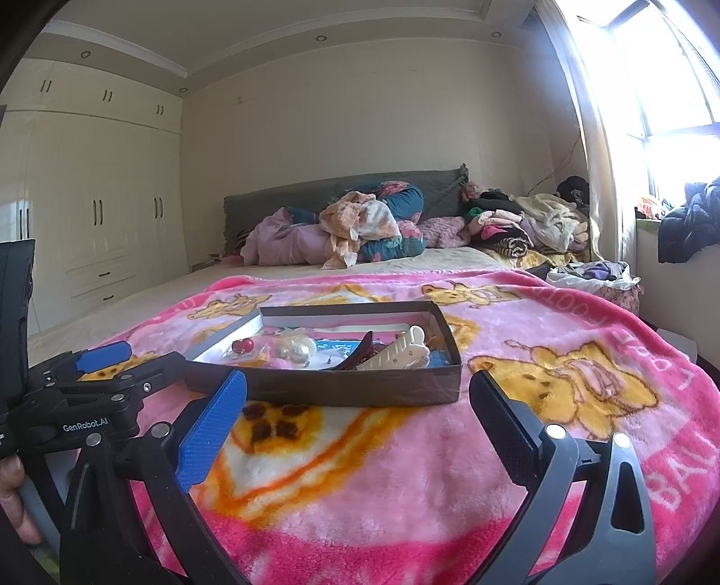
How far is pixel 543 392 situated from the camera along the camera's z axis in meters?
0.204

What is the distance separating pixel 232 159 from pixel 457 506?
3050mm

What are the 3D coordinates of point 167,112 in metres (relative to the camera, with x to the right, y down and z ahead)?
(-2.179, -2.109, 2.067)

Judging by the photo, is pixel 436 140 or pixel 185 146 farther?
pixel 185 146

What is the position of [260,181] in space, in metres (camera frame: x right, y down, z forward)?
(-0.939, -1.112, 2.410)

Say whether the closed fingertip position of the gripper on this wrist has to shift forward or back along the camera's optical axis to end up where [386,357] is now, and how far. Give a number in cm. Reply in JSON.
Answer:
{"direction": "forward", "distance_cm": 10.6}

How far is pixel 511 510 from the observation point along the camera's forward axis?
0.103 metres

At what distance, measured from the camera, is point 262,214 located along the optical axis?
7.370 feet

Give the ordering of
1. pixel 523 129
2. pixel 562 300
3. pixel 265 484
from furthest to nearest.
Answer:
pixel 523 129
pixel 562 300
pixel 265 484

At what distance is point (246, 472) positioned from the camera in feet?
0.552

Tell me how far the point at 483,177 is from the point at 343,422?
2.474 meters

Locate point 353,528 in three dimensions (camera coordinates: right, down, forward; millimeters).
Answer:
(-2, 141, 123)

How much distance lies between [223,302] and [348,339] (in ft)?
1.533

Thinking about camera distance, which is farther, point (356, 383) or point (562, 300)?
point (562, 300)

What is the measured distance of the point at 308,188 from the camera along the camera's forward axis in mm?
2202

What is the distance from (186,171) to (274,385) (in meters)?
3.282

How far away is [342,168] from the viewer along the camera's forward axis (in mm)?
2283

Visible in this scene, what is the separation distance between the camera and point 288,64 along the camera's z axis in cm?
205.9

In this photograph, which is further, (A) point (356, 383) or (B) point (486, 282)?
(B) point (486, 282)

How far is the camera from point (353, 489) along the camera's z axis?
157 millimetres

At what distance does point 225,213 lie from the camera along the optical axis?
2348mm

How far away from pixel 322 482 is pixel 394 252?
1.232 metres

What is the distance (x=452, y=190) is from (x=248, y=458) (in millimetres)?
2206

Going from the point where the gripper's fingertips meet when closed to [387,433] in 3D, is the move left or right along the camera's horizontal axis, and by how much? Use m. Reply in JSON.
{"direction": "right", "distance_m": 0.023}

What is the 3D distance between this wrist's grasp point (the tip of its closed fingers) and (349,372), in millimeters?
106

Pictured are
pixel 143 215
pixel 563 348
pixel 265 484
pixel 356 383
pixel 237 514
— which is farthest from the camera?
pixel 143 215

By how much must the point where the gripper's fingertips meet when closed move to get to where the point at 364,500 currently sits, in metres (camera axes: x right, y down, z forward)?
(0.004, 0.099, 0.018)
